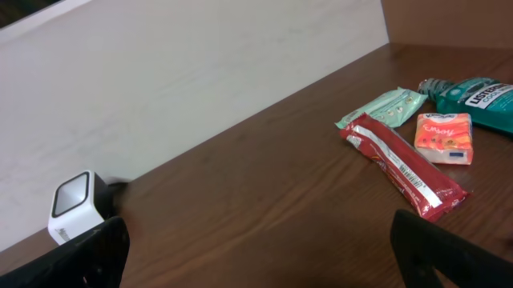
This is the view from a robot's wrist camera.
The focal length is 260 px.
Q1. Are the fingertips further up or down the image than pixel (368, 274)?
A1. up

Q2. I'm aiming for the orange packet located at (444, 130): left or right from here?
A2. right

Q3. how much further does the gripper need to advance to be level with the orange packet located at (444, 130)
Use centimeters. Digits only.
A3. 19.9

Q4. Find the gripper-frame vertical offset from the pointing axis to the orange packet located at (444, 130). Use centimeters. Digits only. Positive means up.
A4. -3.7

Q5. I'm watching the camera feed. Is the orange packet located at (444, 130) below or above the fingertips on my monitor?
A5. above

